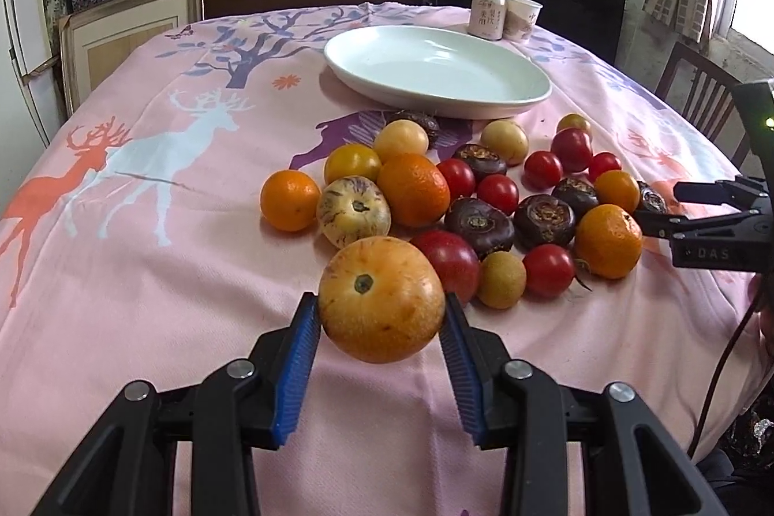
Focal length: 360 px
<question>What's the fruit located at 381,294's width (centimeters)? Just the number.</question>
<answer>4.0</answer>
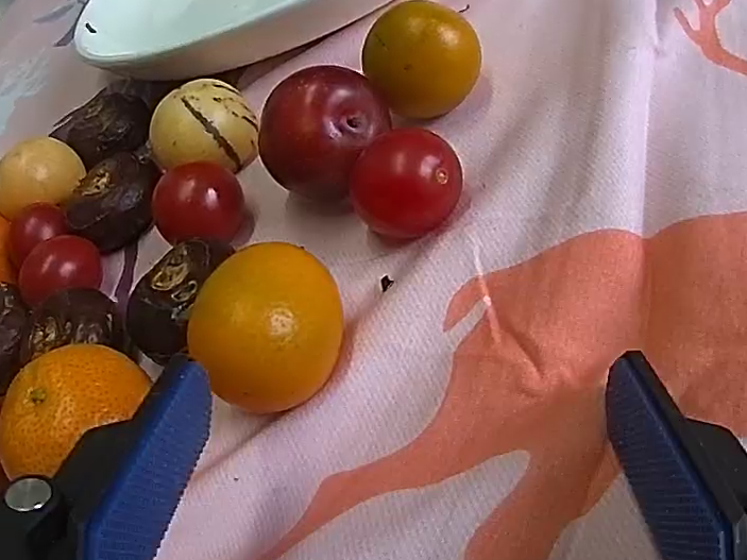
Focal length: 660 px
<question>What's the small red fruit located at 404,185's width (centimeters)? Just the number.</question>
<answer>2.9</answer>
